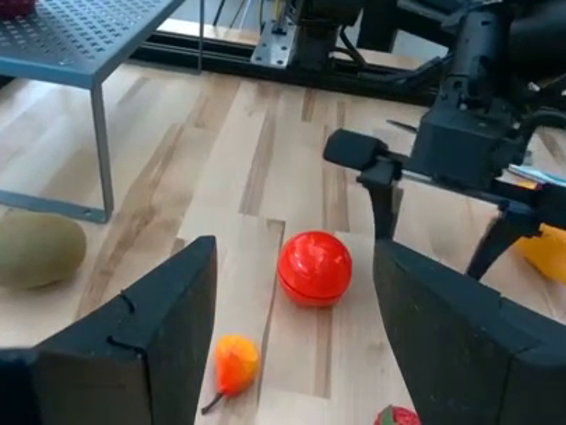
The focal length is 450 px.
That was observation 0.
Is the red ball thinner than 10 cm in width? yes
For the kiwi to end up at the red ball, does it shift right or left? right
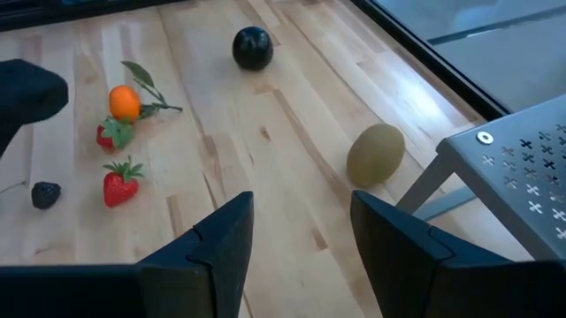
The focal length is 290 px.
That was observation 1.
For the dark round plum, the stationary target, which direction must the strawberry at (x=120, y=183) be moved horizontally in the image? right
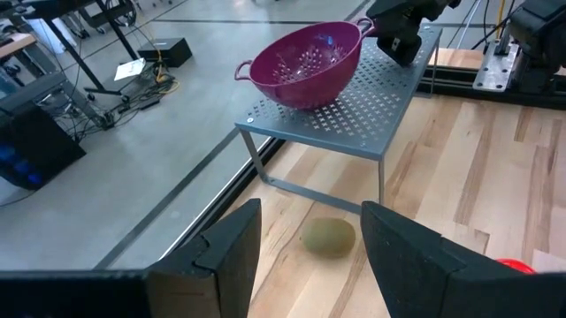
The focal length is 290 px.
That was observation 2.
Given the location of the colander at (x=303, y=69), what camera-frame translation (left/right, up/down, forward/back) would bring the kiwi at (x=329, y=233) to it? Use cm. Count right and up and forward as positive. [-3.0, +22.4, +4.7]
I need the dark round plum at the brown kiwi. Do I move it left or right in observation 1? right
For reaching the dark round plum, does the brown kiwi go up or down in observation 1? up
